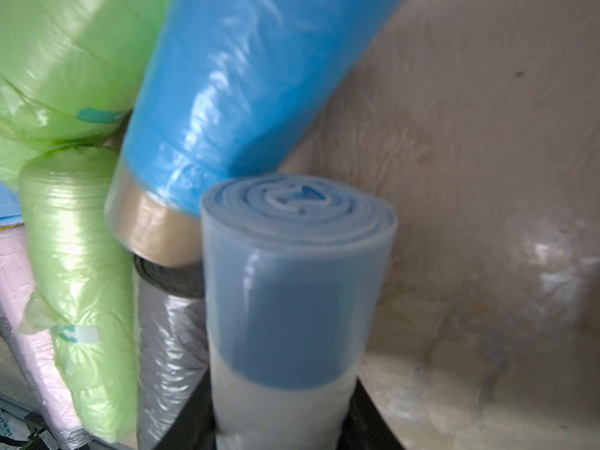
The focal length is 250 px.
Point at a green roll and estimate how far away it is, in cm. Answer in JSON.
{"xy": [81, 303], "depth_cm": 11.5}
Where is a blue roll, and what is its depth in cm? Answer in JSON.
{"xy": [251, 63], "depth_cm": 6.2}
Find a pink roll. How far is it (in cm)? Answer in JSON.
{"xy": [1, 247], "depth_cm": 15.1}
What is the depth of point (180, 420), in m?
0.064
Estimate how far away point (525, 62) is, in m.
0.064
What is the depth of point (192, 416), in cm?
6.4
